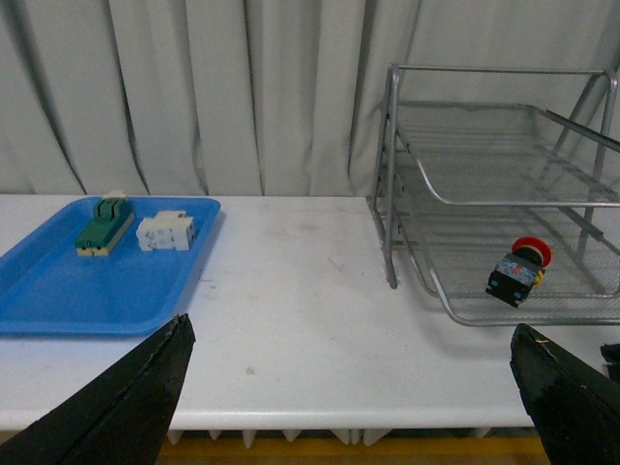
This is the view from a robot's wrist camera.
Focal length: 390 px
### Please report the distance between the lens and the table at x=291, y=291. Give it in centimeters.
52.9 cm

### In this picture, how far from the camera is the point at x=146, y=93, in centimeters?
65.1 cm

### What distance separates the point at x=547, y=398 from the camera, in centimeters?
8.5 cm

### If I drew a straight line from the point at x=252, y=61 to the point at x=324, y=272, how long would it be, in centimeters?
35.8 cm

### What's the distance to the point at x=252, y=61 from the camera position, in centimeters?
63.5 cm

